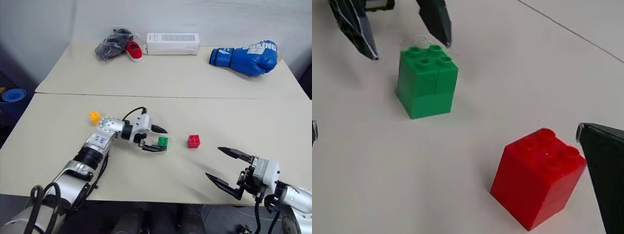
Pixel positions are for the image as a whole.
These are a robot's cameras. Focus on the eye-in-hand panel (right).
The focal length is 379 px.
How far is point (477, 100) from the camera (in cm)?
28.0
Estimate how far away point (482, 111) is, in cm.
27.0
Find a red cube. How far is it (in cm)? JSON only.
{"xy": [536, 176], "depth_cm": 17.9}
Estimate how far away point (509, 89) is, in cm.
29.6
